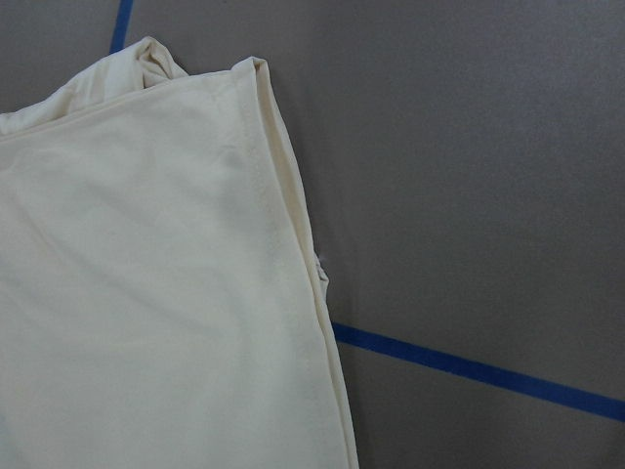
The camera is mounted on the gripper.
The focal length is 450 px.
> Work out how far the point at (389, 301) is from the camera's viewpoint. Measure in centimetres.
26cm
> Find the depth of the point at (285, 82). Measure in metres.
0.28m
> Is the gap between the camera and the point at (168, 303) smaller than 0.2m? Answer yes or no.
no
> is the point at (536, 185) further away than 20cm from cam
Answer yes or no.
yes
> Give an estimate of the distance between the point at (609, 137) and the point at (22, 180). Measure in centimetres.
36cm
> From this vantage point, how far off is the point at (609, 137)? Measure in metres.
0.23m
